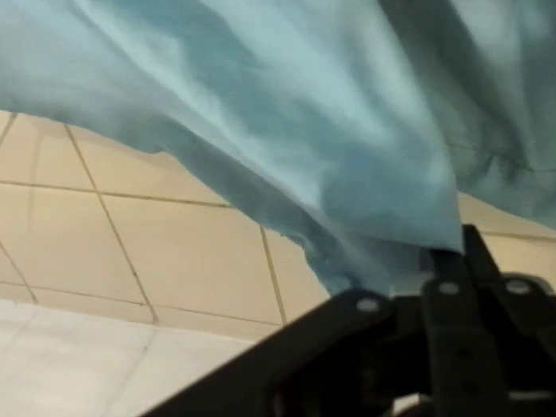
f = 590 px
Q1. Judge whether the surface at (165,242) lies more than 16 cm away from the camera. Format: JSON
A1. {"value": true}

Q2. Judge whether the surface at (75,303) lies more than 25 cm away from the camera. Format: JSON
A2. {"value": true}

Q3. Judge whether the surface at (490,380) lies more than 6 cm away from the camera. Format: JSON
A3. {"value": true}

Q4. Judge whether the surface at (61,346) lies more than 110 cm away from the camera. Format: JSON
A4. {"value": false}

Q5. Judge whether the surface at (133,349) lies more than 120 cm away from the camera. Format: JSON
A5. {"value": false}

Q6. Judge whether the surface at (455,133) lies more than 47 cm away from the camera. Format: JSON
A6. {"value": false}

